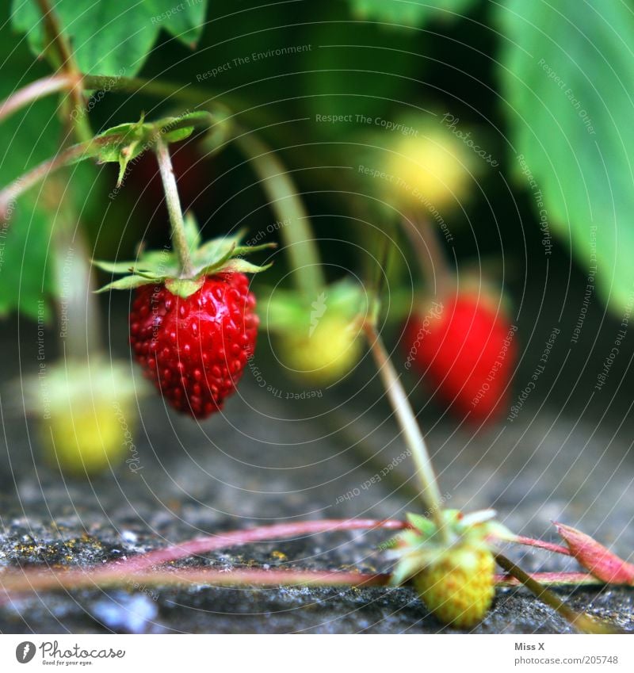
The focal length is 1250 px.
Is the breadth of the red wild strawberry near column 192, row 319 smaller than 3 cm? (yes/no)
yes
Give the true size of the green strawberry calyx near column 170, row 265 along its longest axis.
1.7 cm
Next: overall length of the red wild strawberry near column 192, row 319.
1.9 cm
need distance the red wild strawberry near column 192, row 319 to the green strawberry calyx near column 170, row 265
0.6 cm
